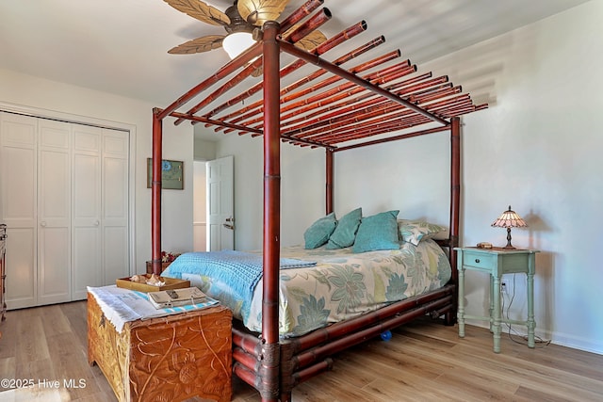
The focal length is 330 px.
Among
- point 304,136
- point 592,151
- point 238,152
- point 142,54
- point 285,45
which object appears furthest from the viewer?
point 238,152

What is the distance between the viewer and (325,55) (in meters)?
3.09

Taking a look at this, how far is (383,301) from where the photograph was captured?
229cm

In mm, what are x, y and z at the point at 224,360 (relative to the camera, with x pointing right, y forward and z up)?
(-397, 1705, -823)

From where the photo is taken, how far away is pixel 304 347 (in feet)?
5.60

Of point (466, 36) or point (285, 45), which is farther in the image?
point (466, 36)

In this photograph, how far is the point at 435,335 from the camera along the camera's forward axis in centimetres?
266

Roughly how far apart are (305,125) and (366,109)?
65cm

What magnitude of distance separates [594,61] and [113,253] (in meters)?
4.94

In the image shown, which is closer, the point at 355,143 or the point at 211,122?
the point at 211,122

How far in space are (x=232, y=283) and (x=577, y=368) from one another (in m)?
2.20

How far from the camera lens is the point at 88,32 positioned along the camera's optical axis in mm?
2621

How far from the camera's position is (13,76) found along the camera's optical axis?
133 inches

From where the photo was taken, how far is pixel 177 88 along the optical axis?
3.85 metres

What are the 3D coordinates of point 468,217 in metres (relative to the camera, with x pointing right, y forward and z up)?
(1.51, 2.98, -0.15)

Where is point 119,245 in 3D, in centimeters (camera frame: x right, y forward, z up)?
(-223, 404, -54)

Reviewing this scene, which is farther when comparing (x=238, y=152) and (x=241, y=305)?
(x=238, y=152)

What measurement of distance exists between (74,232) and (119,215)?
485 mm

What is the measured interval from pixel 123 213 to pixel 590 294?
182 inches

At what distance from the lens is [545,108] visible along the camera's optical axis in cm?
256

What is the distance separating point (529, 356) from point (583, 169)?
138 cm

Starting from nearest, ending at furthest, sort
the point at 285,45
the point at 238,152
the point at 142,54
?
1. the point at 285,45
2. the point at 142,54
3. the point at 238,152

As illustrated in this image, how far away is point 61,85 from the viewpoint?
12.0ft
